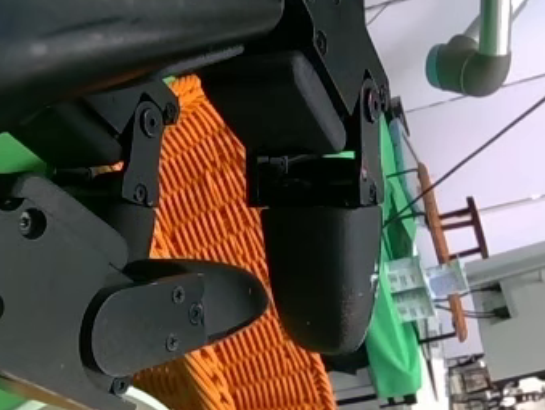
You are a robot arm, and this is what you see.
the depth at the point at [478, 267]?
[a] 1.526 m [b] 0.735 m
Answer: a
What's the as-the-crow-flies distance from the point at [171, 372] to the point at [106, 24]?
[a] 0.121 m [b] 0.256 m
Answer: b
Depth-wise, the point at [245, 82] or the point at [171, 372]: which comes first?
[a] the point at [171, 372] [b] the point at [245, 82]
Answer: b
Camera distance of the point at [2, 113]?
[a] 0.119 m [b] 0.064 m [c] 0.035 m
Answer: b
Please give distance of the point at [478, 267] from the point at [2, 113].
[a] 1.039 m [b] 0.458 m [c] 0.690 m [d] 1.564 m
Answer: d
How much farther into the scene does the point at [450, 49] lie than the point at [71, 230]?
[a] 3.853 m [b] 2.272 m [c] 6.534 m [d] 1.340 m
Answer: d
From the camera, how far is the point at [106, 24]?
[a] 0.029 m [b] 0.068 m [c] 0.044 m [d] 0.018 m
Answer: b
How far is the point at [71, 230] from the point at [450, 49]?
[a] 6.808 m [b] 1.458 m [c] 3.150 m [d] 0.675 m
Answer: b
